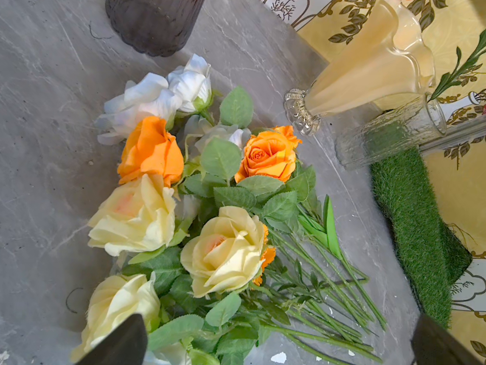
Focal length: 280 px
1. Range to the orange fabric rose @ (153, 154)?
approximately 0.262 meters
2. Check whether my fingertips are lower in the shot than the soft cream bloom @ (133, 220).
yes
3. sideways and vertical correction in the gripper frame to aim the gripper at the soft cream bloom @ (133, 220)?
left by 0.113 meters, down by 0.048 meters
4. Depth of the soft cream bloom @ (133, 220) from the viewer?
approximately 0.227 meters
